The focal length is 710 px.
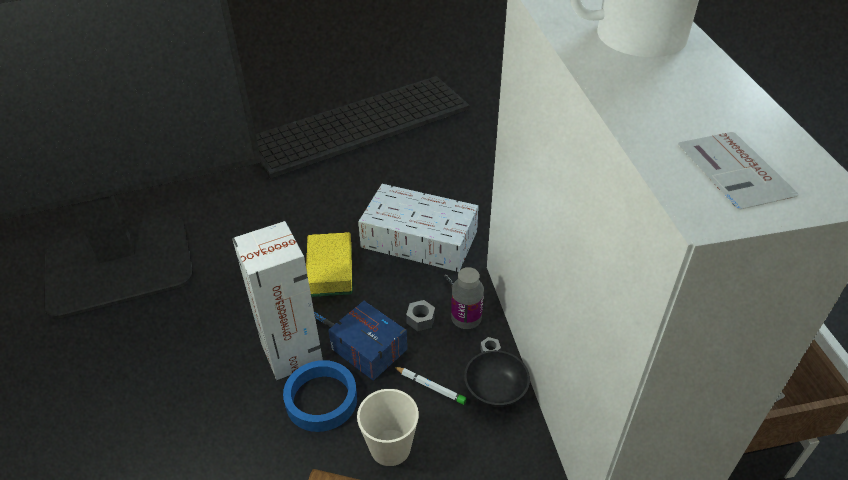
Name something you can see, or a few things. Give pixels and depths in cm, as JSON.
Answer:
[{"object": "bowl", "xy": [497, 378], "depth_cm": 97.2}]

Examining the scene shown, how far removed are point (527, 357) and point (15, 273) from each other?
32.16 inches

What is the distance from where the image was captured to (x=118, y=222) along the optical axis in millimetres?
1090

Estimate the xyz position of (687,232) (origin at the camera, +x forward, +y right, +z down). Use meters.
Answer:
(0.507, 0.189, -0.005)

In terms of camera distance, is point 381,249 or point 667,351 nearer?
point 667,351

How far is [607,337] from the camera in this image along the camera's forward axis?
673 mm

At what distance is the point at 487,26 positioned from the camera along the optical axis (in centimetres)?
169.9

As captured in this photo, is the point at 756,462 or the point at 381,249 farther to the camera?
the point at 381,249

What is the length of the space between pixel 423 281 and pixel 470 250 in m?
0.10

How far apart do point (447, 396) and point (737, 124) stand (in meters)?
0.52

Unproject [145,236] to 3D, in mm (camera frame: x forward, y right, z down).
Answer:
(1172, -462, -6)

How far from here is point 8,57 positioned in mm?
865

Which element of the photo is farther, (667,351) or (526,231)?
(526,231)

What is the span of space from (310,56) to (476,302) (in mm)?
855

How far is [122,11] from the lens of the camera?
0.88m

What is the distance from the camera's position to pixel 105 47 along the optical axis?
898mm

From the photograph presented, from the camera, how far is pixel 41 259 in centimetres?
114.9

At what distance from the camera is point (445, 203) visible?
115.0 cm
